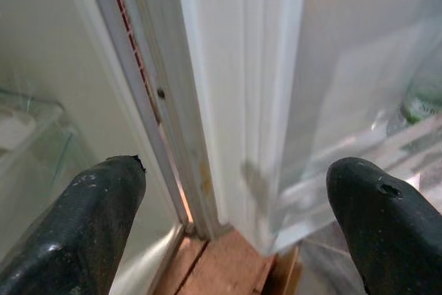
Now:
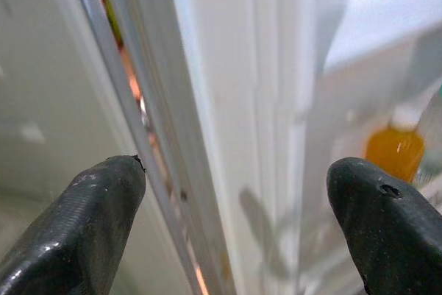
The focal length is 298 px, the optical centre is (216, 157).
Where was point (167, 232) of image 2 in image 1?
[149, 135]
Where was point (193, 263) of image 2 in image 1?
[174, 171]
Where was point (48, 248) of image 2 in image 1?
on the gripper
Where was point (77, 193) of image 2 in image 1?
on the gripper
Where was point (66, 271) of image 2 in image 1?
on the gripper
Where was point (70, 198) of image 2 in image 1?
on the gripper
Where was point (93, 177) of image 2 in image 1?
on the gripper
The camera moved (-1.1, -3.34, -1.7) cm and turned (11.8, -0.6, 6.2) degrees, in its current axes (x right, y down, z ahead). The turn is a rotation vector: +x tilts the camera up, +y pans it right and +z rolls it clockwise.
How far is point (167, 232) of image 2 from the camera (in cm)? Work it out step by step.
In image 1: (149, 135)
Lens distortion: small
With the camera's turn undone = (149, 135) rotated by (-11.8, 0.6, -6.2) degrees = (153, 204)
Shift in y = 204 - 232 = -28 px
Pixels from centre = 204 - 157 = 47 px
Depth = (focal length * move down - pixels from centre * move ahead) / shift = (298 * (-3.34) - 47 * (-1.7)) / (-28) = (-995.32 - (-79.9)) / (-28) = -915.42 / (-28) = 32.7 cm
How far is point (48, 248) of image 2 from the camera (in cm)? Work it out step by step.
In image 1: it moves with the camera, so can't triangulate
Estimated depth: about 5.7 cm
